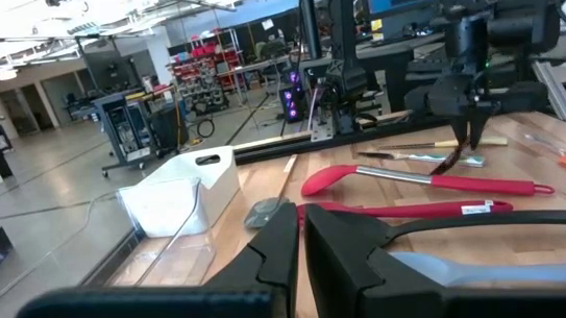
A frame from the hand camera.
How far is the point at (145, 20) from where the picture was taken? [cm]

421.5 cm.

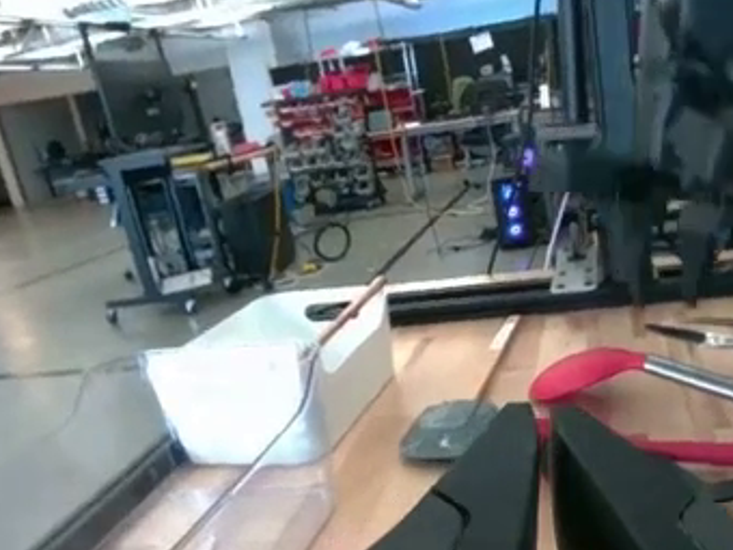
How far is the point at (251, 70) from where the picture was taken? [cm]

448.7 cm.

